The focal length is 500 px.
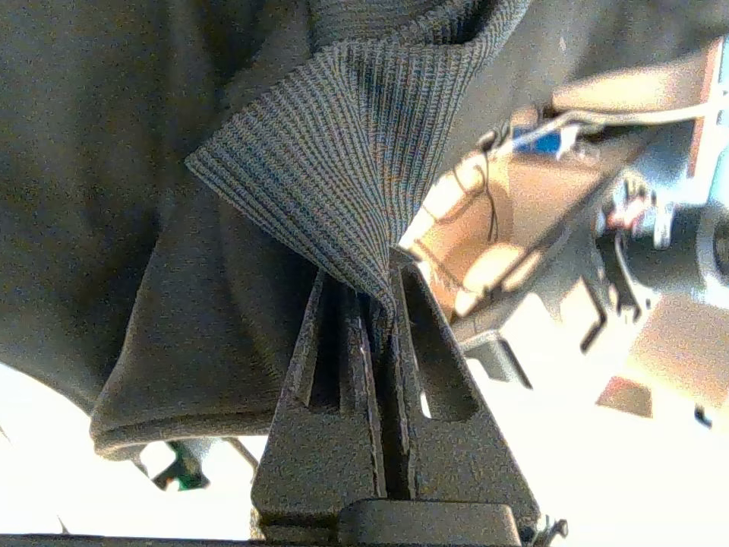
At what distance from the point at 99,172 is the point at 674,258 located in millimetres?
474

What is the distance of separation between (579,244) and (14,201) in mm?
459

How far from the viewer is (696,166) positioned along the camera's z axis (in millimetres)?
1195

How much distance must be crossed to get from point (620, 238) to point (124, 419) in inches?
18.71

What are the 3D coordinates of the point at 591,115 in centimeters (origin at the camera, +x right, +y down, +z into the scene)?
(55.6, -39.1, 127.4)

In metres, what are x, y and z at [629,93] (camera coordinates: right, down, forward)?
(0.597, -0.408, 1.173)

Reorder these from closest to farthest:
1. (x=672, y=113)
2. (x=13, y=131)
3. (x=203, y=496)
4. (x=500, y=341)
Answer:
(x=13, y=131) < (x=500, y=341) < (x=203, y=496) < (x=672, y=113)

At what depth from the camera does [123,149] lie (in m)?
0.169

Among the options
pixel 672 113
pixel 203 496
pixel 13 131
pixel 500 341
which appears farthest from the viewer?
pixel 672 113

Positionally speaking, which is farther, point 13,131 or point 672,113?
point 672,113

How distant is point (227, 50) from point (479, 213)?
1.265m

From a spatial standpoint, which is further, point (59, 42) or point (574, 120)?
point (574, 120)

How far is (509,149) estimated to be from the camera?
4.578ft

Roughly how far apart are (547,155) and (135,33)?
4.660 ft

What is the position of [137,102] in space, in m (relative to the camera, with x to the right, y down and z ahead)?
(-0.080, -0.060, 0.167)

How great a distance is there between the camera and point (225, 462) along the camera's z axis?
2.509ft

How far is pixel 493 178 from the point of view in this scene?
139.2 cm

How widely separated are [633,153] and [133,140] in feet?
4.572

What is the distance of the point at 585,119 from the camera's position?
1.293 meters

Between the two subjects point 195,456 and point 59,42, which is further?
point 195,456

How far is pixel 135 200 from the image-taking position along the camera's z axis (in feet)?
0.572

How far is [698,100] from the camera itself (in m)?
1.092

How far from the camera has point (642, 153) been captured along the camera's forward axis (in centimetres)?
127.9
